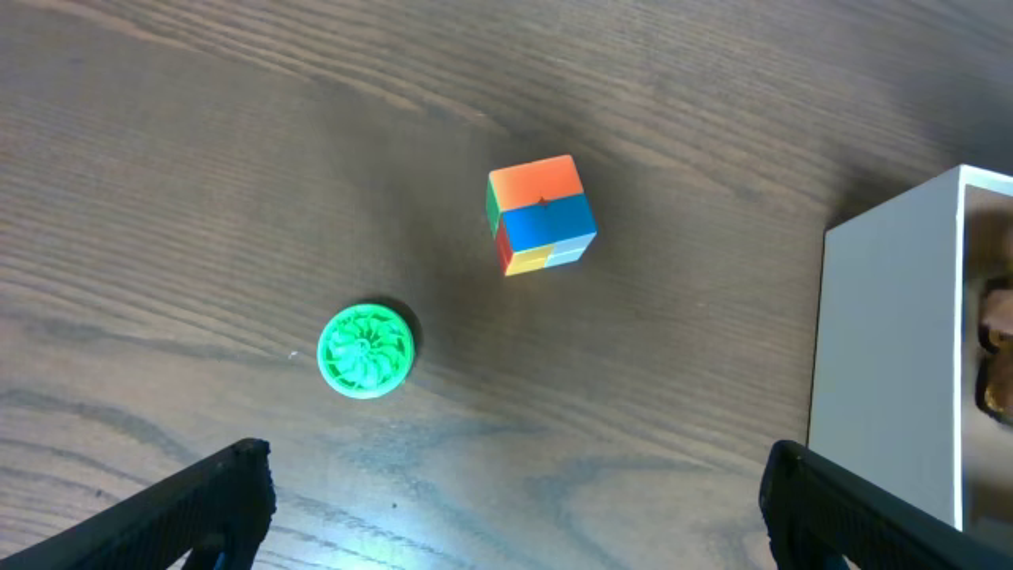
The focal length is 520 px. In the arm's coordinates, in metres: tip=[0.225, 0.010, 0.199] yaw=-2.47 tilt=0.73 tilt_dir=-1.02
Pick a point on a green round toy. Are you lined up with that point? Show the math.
Green round toy: pixel (368, 342)
Where the gripper would land if it went straight down: (467, 440)
Gap right in the picture ≈ -0.056 m
Gap up in the picture ≈ 0.051 m
Picture right, in the arm's axes = (cos(yaw), sin(yaw)) = (cos(-2.47), sin(-2.47)) = (-0.783, -0.622)
Picture up, in the arm's axes = (-sin(yaw), cos(yaw)) = (0.622, -0.783)
Move = gap right × picture right + gap up × picture up = -0.056 × (-0.783, -0.622) + 0.051 × (0.622, -0.783) = (0.076, -0.005) m
Target = tip + move = (0.225, 0.010) + (0.076, -0.005) = (0.301, 0.005) m
Length of the move = √(0.076² + (-0.005)²) = 0.076 m
Lined up (within 0.02 m)? 0.076 ≥ 0.02, so no
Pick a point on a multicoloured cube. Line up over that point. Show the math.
Multicoloured cube: pixel (543, 227)
Where the gripper would land if it went straight down: (467, 440)
Gap right in the picture ≈ 0.036 m
Gap up in the picture ≈ 0.112 m
Picture right, in the arm's axes = (cos(yaw), sin(yaw)) = (cos(-2.47), sin(-2.47)) = (-0.783, -0.622)
Picture up, in the arm's axes = (-sin(yaw), cos(yaw)) = (0.622, -0.783)
Move = gap right × picture right + gap up × picture up = 0.036 × (-0.783, -0.622) + 0.112 × (0.622, -0.783) = (0.041, -0.110) m
Target = tip + move = (0.225, 0.010) + (0.041, -0.110) = (0.266, -0.100) m
Length of the move = √(0.041² + (-0.110)²) = 0.117 m
Lined up before the move (within 0.02 m)? 0.117 ≥ 0.02, so no
